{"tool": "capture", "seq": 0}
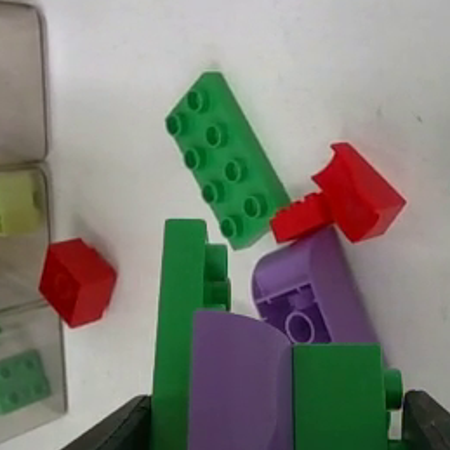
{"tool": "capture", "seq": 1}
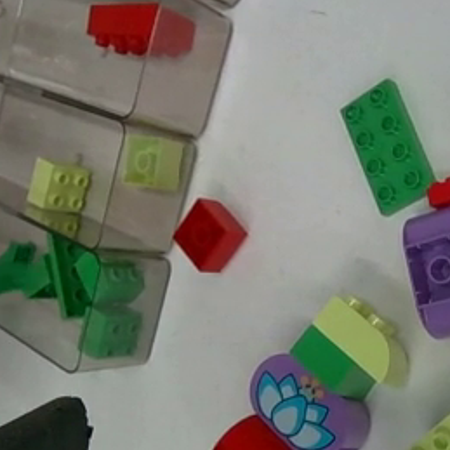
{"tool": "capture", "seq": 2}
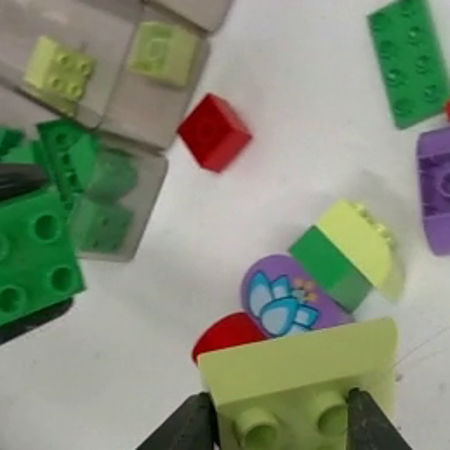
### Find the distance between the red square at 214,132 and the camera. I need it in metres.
0.395 meters from the camera.

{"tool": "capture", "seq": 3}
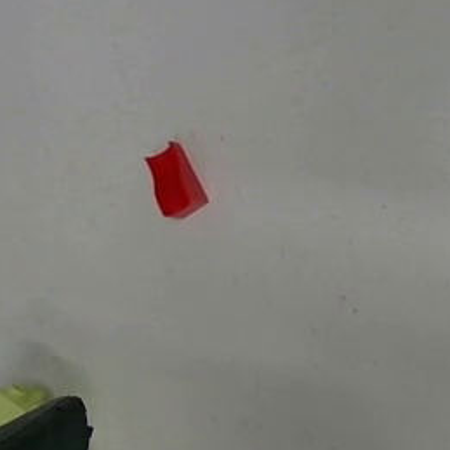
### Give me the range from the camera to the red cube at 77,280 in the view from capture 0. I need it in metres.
Its depth is about 0.329 meters.

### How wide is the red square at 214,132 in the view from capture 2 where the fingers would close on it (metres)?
0.037 meters or so.

